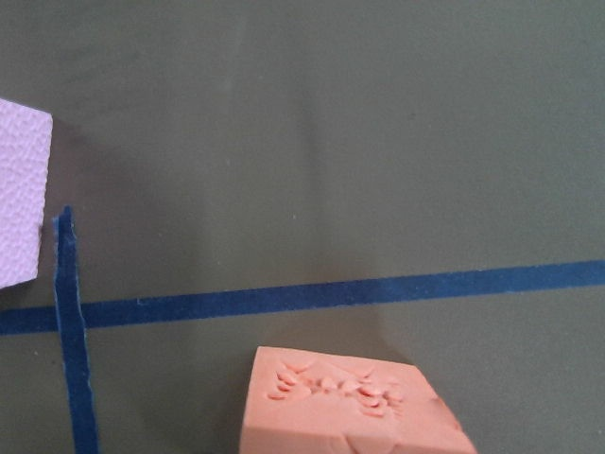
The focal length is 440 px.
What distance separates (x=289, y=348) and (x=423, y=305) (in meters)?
0.05

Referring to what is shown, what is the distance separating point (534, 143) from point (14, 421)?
8.83 inches

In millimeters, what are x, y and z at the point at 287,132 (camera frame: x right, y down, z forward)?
(-6, -36, 163)

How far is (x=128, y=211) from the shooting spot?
16.3 centimetres

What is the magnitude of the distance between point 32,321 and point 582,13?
0.24 metres

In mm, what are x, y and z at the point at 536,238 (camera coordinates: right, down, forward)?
(90, 4, 169)

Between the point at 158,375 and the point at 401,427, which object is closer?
the point at 401,427

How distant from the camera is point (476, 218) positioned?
0.551 ft

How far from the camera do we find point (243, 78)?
0.529ft

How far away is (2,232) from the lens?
138 mm

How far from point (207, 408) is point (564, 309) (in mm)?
144

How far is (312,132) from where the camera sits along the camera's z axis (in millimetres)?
163

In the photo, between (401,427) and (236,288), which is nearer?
(401,427)

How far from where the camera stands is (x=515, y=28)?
0.536ft

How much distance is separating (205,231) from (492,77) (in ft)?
0.40

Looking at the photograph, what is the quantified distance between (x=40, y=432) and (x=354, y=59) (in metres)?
0.18

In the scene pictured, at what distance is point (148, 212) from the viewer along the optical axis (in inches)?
6.42

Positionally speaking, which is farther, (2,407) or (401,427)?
(2,407)

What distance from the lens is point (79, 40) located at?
158mm

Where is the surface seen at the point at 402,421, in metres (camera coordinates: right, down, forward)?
(0.028, 0.054, 0.123)

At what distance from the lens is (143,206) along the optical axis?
16.3cm
